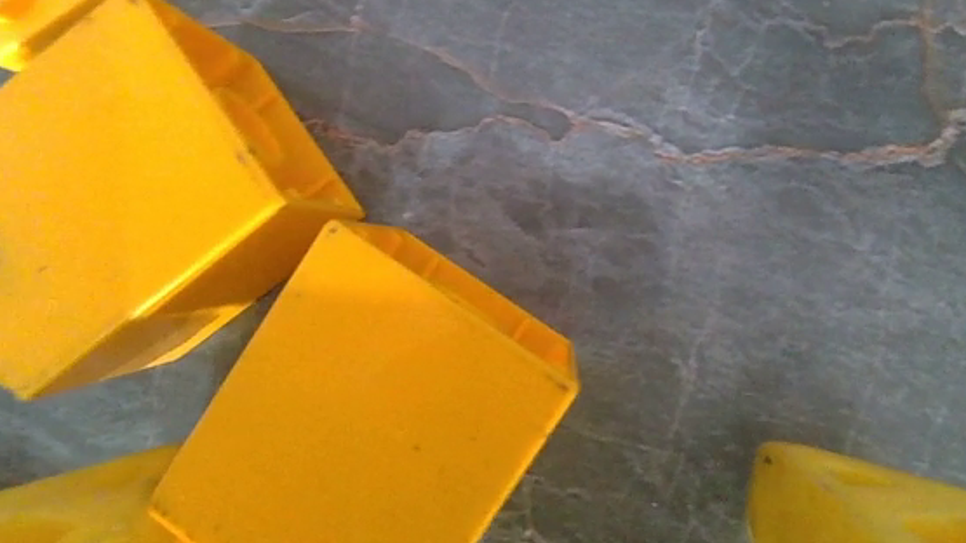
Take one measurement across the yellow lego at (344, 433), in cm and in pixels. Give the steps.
Physical size: about 3.1 cm
Opposite edges: (239, 363), (485, 527)
Size in pixels = sqrt((485 - 239)^2 + (527 - 363)^2) = 296 px
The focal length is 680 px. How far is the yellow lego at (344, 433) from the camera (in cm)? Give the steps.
Distance = focal length * physical size / size in pixels = 680 * 3.1 / 296 = 7.1 cm
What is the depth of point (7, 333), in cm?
7.7
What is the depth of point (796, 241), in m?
0.097
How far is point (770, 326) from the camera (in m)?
0.097
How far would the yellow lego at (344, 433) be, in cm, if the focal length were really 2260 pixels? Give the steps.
Distance = focal length * physical size / size in pixels = 2260 * 3.1 / 296 = 23.7 cm
